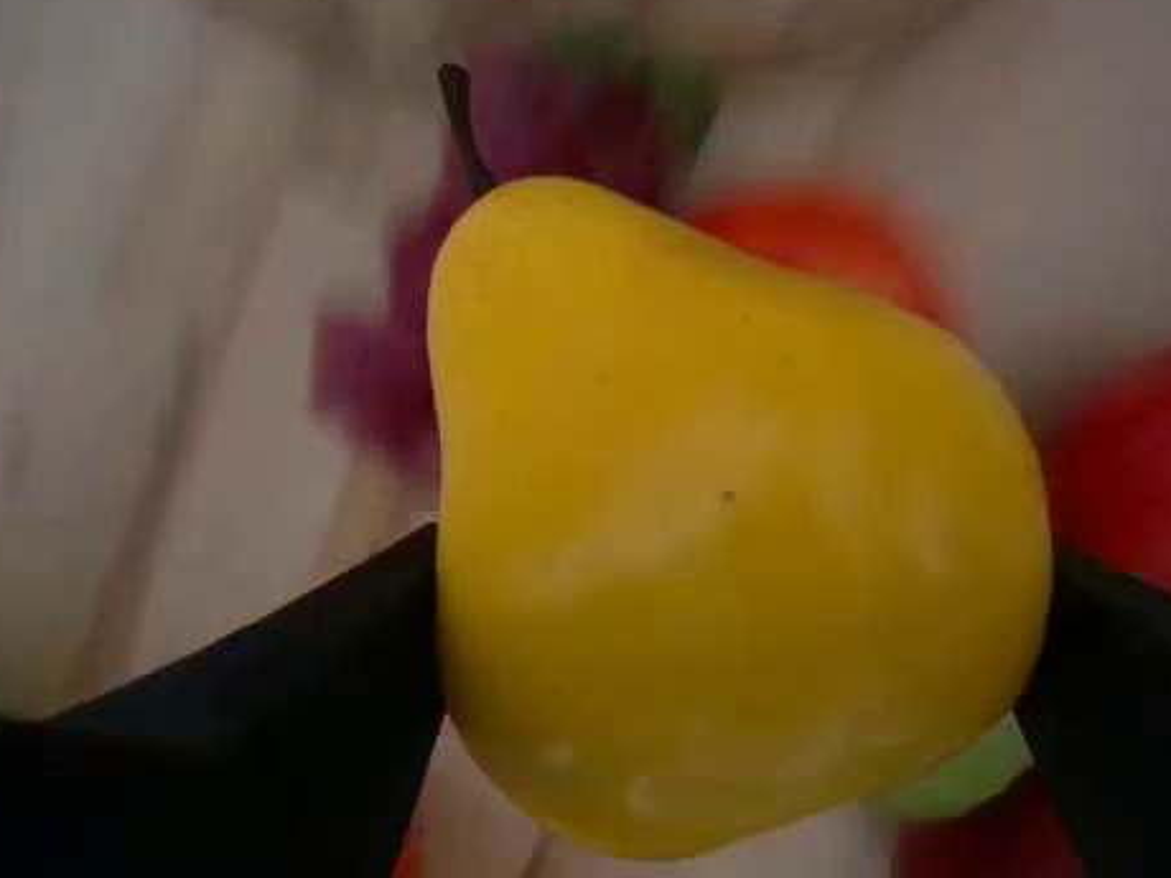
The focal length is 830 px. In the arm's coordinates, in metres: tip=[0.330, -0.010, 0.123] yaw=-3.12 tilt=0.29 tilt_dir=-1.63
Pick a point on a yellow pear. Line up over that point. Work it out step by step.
Yellow pear: pixel (721, 510)
Going straight down, the gripper lands at: (736, 571)
Offset right in the image ~ -0.005 m
Offset up in the image ~ 0.014 m
Image right, in the arm's axes = (cos(yaw), sin(yaw)) = (cos(-3.12), sin(-3.12)) = (-1.000, -0.022)
Image up, in the arm's axes = (-sin(yaw), cos(yaw)) = (0.022, -1.000)
Move = offset right * image right + offset up * image up = -0.005 * (-1.000, -0.022) + 0.014 * (0.022, -1.000) = (0.005, -0.014) m
Target = tip + move = (0.330, -0.010) + (0.005, -0.014) = (0.335, -0.024) m
Distance to move = sqrt(0.005**2 + (-0.014)**2) = 0.015 m
Lined up before moving (within 0.02 m)? 0.015 < 0.02, so yes
